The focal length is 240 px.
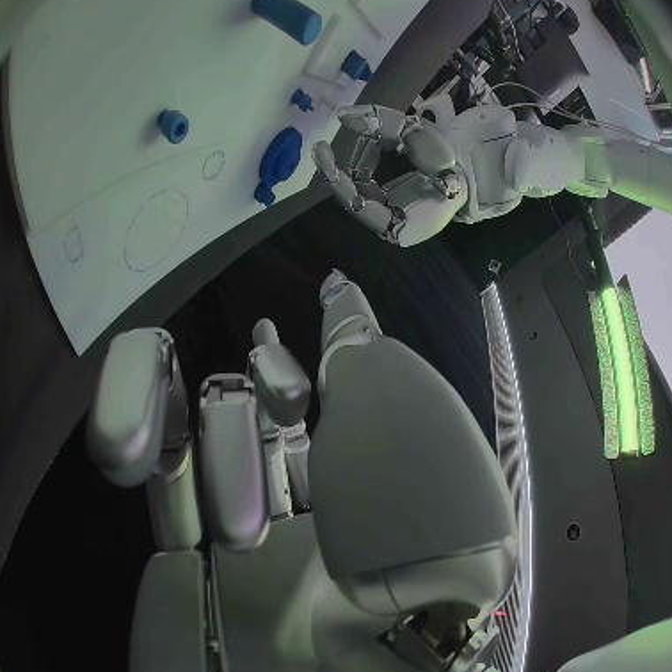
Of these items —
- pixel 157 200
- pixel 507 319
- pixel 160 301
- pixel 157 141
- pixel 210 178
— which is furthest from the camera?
pixel 507 319

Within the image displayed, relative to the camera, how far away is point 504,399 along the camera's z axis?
2.156m

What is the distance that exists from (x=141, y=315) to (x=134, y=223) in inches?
4.49

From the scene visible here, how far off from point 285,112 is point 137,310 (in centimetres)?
21.9

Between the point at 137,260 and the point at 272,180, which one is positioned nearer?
the point at 137,260

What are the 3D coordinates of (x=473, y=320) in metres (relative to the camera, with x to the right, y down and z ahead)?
(1.517, -0.163, 2.402)

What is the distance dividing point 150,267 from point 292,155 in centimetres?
17.5

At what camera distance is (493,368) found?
2431mm

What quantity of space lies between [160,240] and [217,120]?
0.092 meters

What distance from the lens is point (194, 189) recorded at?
0.169 metres

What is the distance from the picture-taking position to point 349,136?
419mm

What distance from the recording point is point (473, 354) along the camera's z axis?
2077 mm

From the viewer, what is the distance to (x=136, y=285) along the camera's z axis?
0.166 m

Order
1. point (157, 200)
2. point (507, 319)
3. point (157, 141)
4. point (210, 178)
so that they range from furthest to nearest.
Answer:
point (507, 319), point (210, 178), point (157, 200), point (157, 141)

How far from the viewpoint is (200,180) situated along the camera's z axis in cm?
16.8

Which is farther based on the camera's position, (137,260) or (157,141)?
(137,260)

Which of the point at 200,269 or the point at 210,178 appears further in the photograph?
the point at 200,269

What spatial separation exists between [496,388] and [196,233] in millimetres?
2848

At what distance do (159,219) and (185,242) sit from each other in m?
0.053

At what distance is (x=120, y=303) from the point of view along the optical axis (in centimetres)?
15.7

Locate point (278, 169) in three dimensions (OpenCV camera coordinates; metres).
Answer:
(-0.063, -0.150, 0.243)

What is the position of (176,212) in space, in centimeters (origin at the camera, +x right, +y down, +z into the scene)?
(-13.1, -8.6, 16.7)

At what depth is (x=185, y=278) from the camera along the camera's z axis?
10.38 inches
